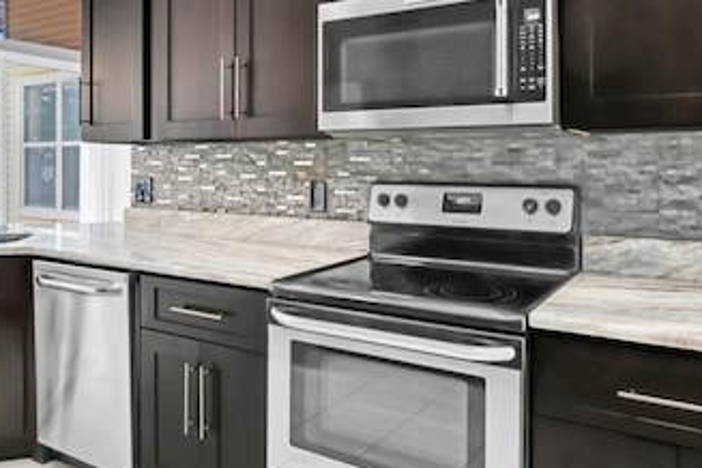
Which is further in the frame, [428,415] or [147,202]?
[147,202]

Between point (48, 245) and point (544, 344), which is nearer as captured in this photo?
point (544, 344)

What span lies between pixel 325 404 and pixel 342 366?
0.13 m

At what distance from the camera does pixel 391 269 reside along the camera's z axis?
2.22 meters

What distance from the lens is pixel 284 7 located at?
7.70 feet

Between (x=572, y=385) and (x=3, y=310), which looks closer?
(x=572, y=385)

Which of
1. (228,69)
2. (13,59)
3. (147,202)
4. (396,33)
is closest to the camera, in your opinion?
(396,33)

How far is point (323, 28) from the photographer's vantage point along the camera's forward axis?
218cm

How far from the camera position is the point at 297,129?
237 cm

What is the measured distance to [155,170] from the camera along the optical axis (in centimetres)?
339

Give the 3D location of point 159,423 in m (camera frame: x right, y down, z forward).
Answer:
(-0.65, 0.64, 2.34)

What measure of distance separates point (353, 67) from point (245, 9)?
2.04ft

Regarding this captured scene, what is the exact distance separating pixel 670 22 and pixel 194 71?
1827 mm

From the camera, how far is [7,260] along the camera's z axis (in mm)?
2689

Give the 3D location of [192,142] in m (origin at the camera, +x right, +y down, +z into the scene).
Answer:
(-0.71, -0.42, 2.91)

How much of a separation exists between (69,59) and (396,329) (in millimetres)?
4952

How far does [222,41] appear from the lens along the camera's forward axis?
256 centimetres

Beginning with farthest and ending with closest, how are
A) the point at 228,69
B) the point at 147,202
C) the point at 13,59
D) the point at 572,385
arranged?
the point at 13,59 > the point at 147,202 > the point at 228,69 > the point at 572,385

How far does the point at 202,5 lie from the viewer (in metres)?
2.60

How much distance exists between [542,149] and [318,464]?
1.20 metres

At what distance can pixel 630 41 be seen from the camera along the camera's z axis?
5.51 ft

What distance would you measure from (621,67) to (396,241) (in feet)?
3.32

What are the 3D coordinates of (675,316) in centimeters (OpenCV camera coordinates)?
(74, 18, 149)
